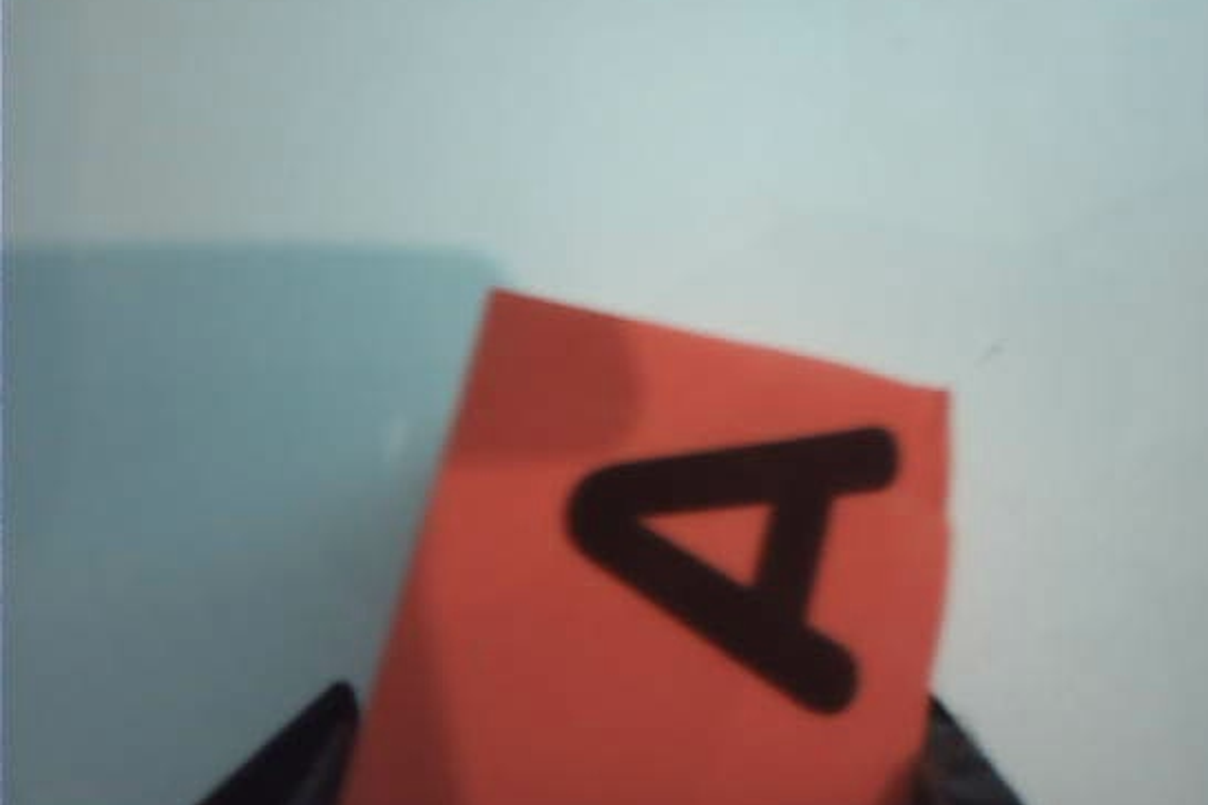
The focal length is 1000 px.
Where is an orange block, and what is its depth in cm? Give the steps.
Position in the image: (660, 642)
Edge pixels: (414, 557), (928, 669)
Size in the image = √((928 − 414)² + (669 − 557)²) = 526 px
True size ≈ 4.8 cm
Depth = focal length × true size / size in the image = 1000 × 4.8 / 526 = 9.1 cm
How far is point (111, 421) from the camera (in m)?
0.140
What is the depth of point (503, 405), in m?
0.093
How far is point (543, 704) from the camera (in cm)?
8.9
